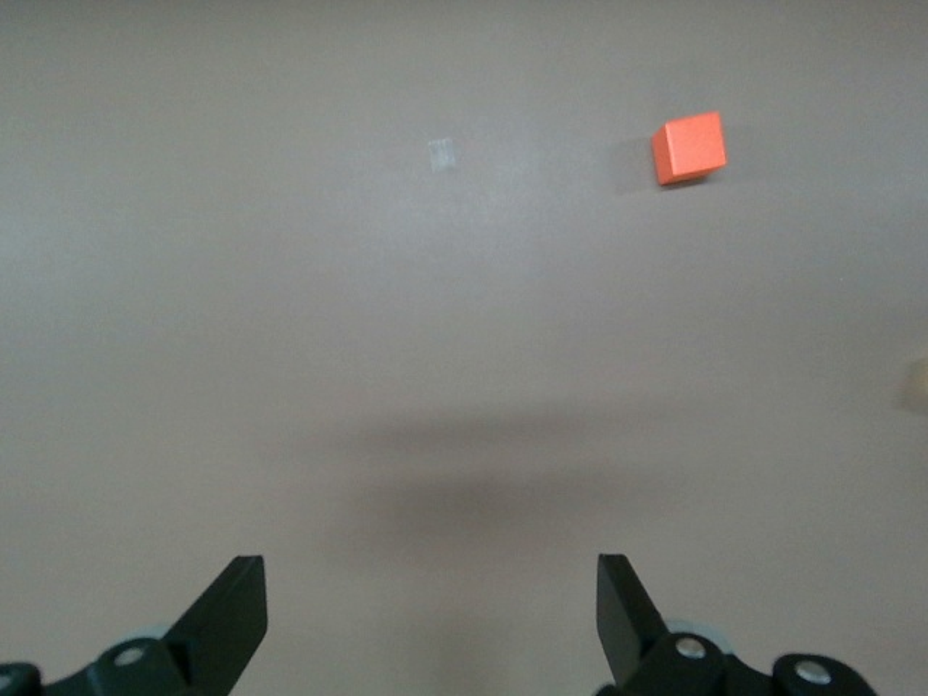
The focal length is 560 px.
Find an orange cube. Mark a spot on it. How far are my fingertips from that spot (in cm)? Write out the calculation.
Where the fingertips would meet: pixel (433, 566), depth ≈ 16.4 cm
Orange cube: pixel (688, 145), depth ≈ 51.6 cm
Forward = object depth − fingertip depth = 51.6 − 16.4 = 35.2 cm
Right of the fingertips ≈ 21.3 cm
Down from the fingertips ≈ -25.5 cm
Straight-line distance = √(forward² + right² + down²) = √(35.2² + 21.3² + (-25.5)²) = 48.4 cm
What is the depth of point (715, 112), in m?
0.511
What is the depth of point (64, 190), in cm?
58.9
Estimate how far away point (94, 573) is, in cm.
64.0
